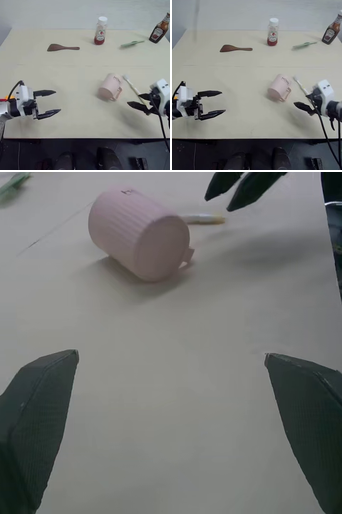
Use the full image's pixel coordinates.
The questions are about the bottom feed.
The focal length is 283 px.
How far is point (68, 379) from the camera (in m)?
0.089
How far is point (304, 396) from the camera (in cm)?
7.7
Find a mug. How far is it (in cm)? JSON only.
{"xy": [137, 234], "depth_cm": 24.8}
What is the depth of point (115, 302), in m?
0.277
